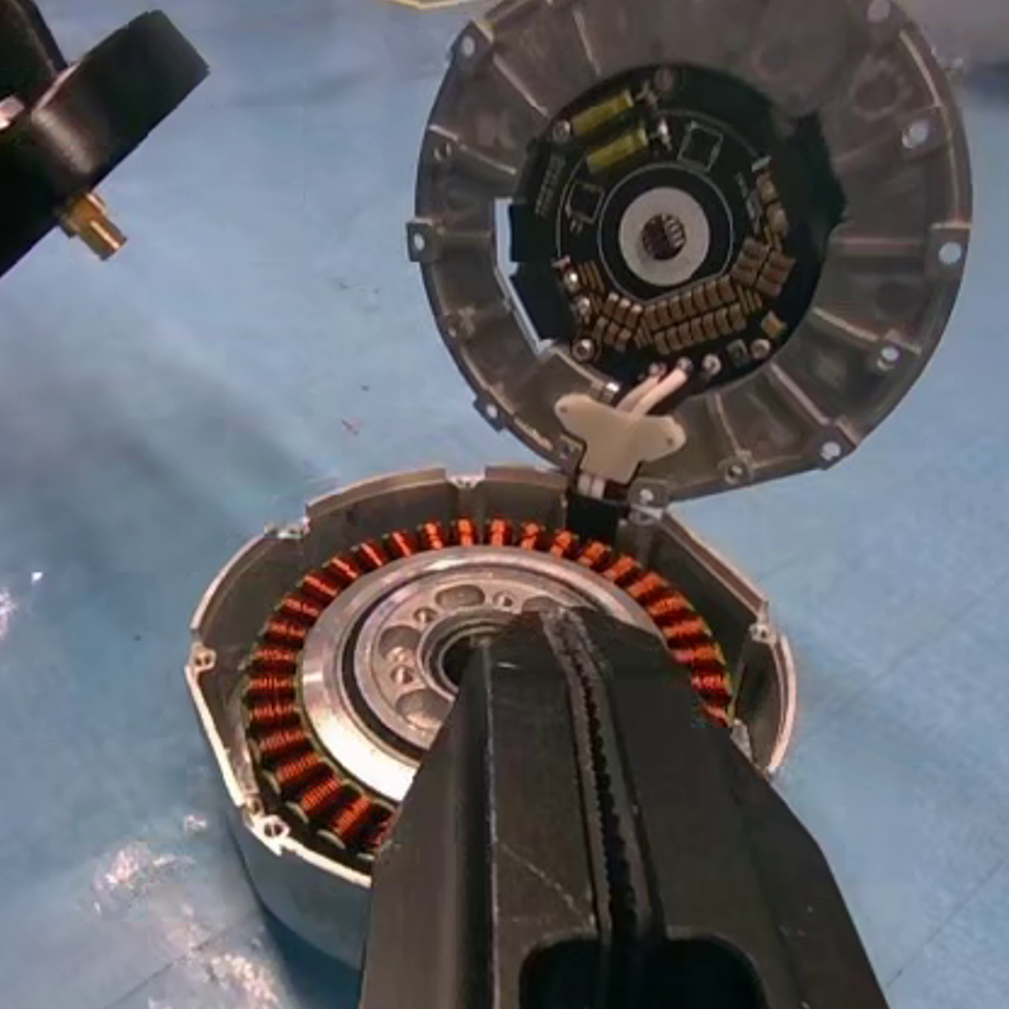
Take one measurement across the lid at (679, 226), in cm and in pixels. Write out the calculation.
Physical span ~ 9.3 cm
Edges: (408, 226), (968, 226)
Apparent span = 968 - 408 = 560 px
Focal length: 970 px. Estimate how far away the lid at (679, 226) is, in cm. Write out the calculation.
Distance from the camera = focal length * physical span / apparent span = 970 * 9.3 / 560 = 16.1 cm
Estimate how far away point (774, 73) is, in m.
0.144
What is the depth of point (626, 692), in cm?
8.0
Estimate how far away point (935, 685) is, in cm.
20.9
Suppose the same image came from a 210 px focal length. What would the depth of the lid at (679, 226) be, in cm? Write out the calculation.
Distance from the camera = focal length * physical span / apparent span = 210 * 9.3 / 560 = 3.5 cm
